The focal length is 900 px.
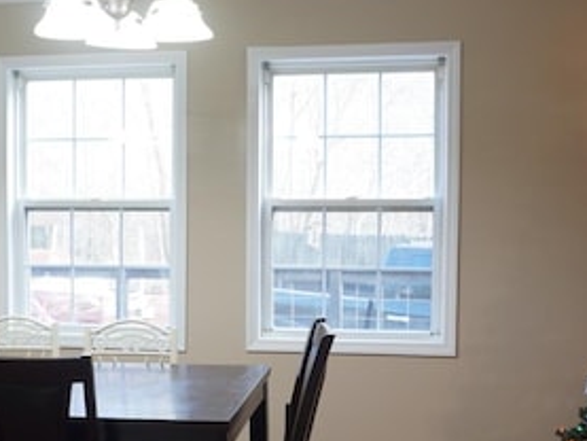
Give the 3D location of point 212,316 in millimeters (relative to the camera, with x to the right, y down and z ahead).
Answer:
(-404, 482, 4432)

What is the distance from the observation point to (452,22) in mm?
4333

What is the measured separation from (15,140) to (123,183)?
2.01 ft

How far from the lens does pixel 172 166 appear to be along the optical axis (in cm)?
449

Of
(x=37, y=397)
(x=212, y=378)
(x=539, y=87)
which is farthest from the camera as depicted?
(x=539, y=87)

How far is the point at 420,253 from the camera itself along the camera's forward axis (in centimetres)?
443

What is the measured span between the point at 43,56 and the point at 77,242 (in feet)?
3.16

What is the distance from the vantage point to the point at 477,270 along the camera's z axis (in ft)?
14.2

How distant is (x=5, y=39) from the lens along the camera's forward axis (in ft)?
14.9

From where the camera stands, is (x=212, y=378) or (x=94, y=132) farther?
(x=94, y=132)

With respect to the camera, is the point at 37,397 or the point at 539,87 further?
the point at 539,87

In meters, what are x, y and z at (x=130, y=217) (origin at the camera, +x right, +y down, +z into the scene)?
(-0.84, -0.02, 4.56)

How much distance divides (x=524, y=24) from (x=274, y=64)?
3.88 ft

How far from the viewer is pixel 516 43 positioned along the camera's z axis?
169 inches

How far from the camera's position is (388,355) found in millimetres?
4351

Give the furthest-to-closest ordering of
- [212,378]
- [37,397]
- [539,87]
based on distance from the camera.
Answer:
[539,87], [212,378], [37,397]

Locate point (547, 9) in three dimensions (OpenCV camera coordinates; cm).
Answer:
(116, -97, 428)

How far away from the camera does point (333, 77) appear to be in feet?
14.7

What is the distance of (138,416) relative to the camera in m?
2.52

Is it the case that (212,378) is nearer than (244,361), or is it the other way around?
(212,378)

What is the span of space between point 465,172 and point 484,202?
0.54 ft

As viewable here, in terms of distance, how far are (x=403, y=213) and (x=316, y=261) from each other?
487 millimetres

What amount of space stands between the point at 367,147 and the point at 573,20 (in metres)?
1.09
